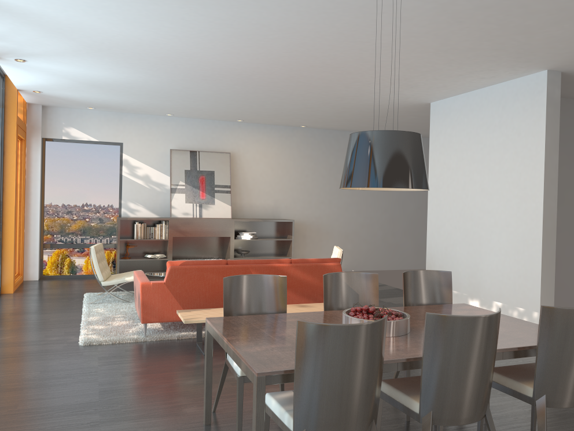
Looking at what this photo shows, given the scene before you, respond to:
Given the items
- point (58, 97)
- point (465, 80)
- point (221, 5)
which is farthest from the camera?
point (58, 97)

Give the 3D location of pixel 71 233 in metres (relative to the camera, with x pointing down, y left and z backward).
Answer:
(0.33, 4.03, -9.62)

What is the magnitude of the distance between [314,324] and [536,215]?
482 cm

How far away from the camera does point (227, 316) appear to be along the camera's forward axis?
3.53 m

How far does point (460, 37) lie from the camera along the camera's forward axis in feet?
16.2

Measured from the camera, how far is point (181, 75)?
6761mm

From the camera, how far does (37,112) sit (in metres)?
9.18

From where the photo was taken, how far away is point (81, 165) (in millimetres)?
9643

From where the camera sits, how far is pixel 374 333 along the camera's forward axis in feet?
7.74

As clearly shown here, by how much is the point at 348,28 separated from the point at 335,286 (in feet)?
8.00

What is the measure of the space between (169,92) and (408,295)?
17.3ft

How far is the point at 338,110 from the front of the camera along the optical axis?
9.02 metres

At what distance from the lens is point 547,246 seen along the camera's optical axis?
20.0ft

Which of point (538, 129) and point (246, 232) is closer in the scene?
point (538, 129)

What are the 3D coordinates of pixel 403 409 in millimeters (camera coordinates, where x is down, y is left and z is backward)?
(1046, -630, -2785)

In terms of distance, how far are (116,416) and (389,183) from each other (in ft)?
8.01

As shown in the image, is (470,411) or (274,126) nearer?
(470,411)

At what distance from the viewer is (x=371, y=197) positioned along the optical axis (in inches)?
463

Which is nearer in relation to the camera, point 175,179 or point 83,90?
point 83,90

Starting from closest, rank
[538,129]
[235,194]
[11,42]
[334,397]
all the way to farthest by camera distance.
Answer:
[334,397] < [11,42] < [538,129] < [235,194]

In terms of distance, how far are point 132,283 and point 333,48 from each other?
578 cm

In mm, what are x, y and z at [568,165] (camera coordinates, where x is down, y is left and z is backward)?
(-733, -4168, -7569)

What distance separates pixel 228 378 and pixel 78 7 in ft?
11.3
